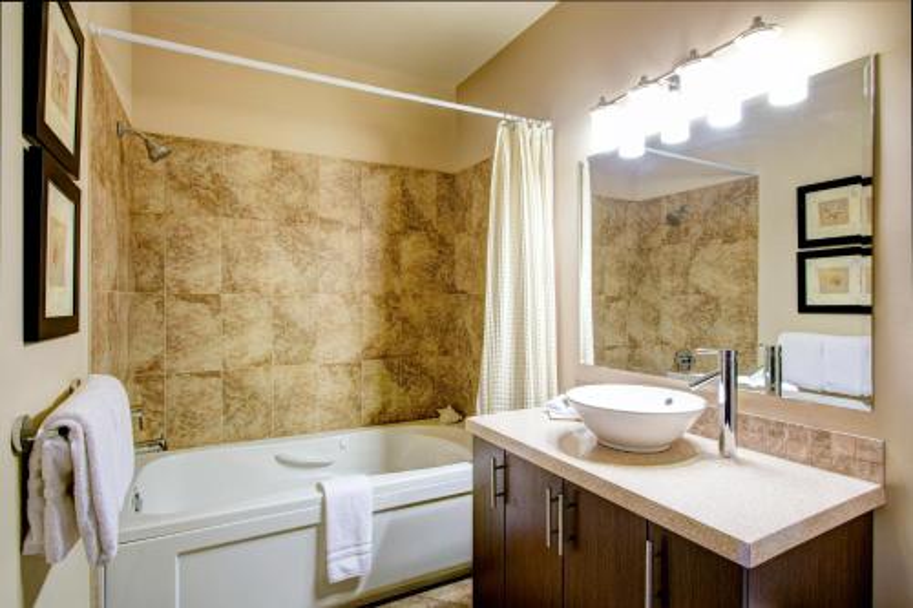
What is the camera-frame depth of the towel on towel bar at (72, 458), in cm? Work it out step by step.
Edges: (102, 374), (92, 565)
Physical size across the view ≈ 34.2 cm
Size in the image = √((102 - 92)² + (565 - 374)²) = 191 px
Focal length ≈ 460 px
Depth = focal length · physical size / size in the image = 460 · 34.2 / 191 = 82.4 cm
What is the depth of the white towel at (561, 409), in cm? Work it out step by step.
Edges: (543, 409), (576, 409)
Physical size across the view ≈ 11.8 cm
Size in the image = 576 - 543 = 33 px
Depth = focal length · physical size / size in the image = 460 · 11.8 / 33 = 164.5 cm
